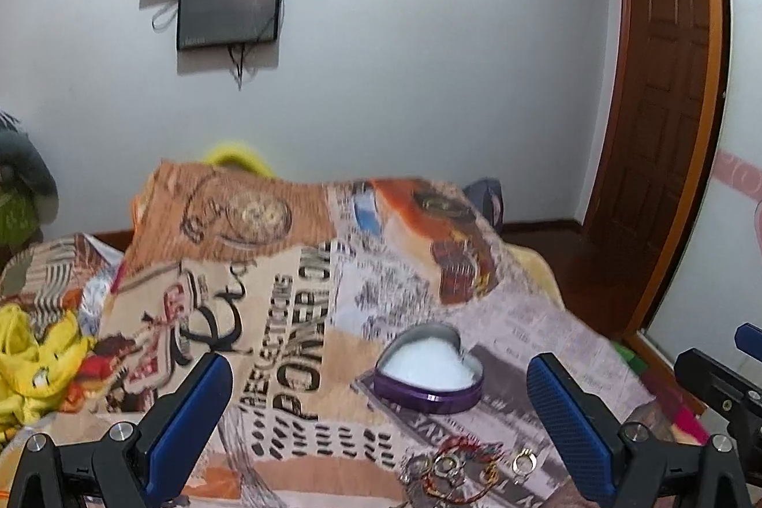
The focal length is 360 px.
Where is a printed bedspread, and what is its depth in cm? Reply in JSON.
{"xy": [286, 300], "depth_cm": 41.1}
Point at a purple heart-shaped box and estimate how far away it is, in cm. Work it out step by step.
Location: (430, 374)
Edge pixels: (376, 362), (483, 373)
Span in the image = sqrt((483 - 376)^2 + (373 - 362)^2) = 108 px
Real span ≈ 10.0 cm
Distance from the camera = focal length * real span / span in the image = 360 * 10.0 / 108 = 33.3 cm
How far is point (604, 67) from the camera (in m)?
1.633
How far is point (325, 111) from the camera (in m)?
1.372
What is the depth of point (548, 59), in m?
1.522
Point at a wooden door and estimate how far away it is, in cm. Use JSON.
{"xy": [655, 103], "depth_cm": 136.3}
